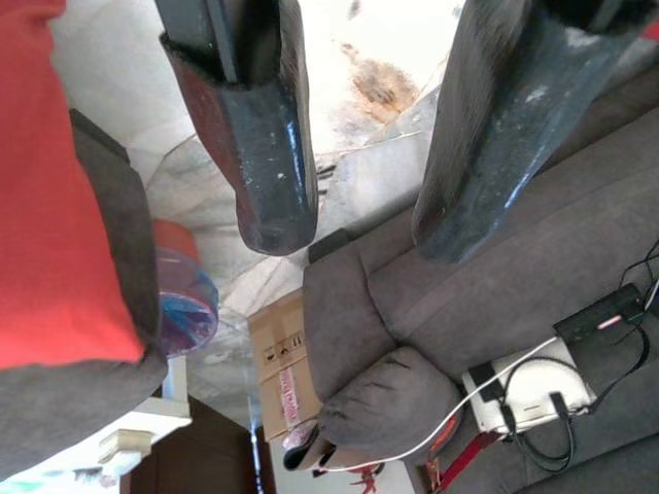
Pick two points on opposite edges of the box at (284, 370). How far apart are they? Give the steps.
Actual size ~ 39.7 cm
Opposite edges: (273, 304), (294, 427)
Size in the image = sqrt((294 - 273)**2 + (427 - 304)**2) = 125 px
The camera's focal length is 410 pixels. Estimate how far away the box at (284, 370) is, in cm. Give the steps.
Depth = focal length * actual size / size in the image = 410 * 39.7 / 125 = 130.2 cm
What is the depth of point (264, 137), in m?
0.06
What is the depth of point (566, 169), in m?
0.89
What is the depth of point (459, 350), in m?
0.97
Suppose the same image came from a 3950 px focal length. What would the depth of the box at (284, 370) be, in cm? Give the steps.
Depth = focal length * actual size / size in the image = 3950 * 39.7 / 125 = 1254.5 cm
